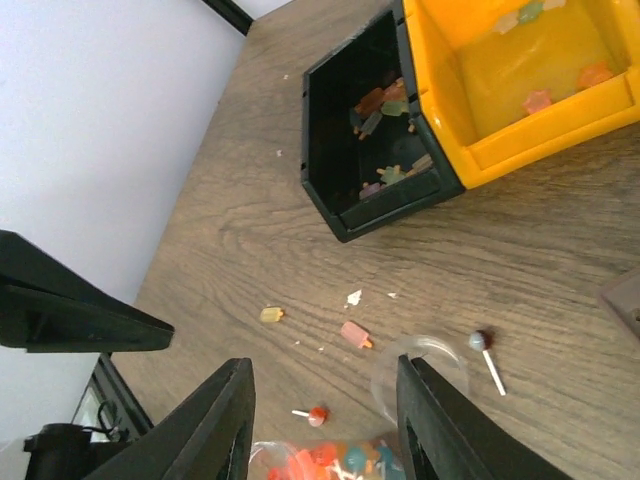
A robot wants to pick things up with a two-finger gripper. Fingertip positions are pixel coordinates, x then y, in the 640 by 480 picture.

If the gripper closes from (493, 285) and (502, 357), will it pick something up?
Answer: No

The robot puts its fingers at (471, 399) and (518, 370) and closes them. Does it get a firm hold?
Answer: No

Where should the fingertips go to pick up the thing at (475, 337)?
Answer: [[459, 344], [508, 344]]

